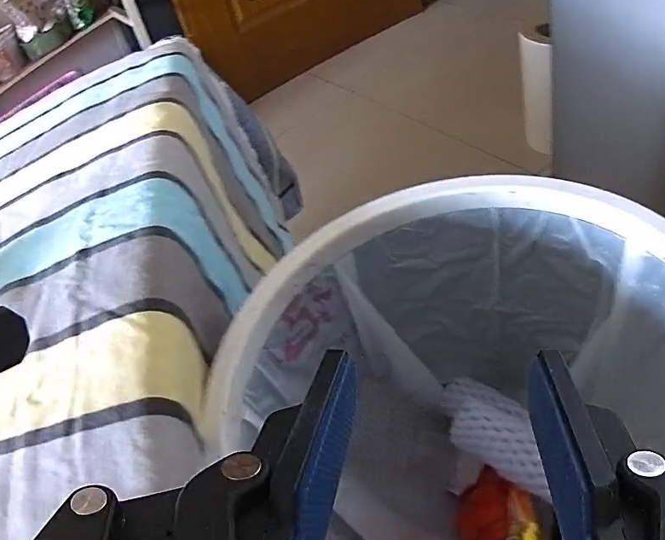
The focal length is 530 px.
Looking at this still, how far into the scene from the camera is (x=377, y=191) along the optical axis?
40.61 inches

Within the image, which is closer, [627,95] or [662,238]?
[662,238]

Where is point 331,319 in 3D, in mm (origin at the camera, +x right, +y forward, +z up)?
(-1, 295, -28)

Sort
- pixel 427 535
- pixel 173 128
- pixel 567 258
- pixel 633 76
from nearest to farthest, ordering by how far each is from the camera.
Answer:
1. pixel 567 258
2. pixel 427 535
3. pixel 173 128
4. pixel 633 76

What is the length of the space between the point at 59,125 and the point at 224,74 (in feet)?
3.308

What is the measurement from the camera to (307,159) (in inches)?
45.86

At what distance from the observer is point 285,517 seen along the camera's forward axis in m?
0.074

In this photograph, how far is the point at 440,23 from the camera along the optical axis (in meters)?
1.497

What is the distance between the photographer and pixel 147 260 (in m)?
0.244

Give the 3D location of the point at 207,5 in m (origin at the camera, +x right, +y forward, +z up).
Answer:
(-0.348, 1.206, 0.662)

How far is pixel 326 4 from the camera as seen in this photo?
1381 mm

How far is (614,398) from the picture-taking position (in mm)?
270

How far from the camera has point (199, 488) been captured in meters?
0.077

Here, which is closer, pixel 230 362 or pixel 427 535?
pixel 230 362

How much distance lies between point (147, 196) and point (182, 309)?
81 millimetres

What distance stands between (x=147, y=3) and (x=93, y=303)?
48.08 inches

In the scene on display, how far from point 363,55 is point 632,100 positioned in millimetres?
1027
